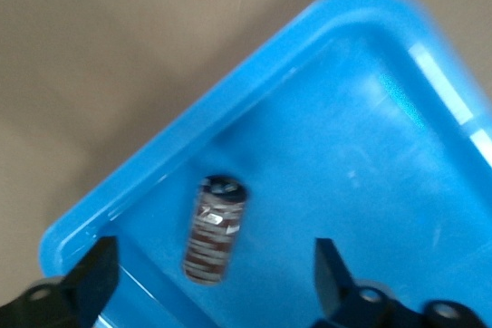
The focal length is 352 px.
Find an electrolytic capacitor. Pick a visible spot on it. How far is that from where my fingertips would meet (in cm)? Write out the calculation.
Where the fingertips would meet: pixel (216, 258), depth: about 16.4 cm
Electrolytic capacitor: pixel (215, 229), depth: about 20.4 cm
Ahead = object depth - fingertip depth = 20.4 - 16.4 = 4.0 cm
Right of the fingertips: about -0.3 cm
Down from the fingertips: about -0.2 cm
Total distance = sqrt(ahead^2 + right^2 + down^2) = sqrt(4.0^2 + (-0.3)^2 + (-0.2)^2) = 4.0 cm
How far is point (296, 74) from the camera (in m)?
0.194
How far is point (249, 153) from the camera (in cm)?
21.0
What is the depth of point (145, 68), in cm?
20.4
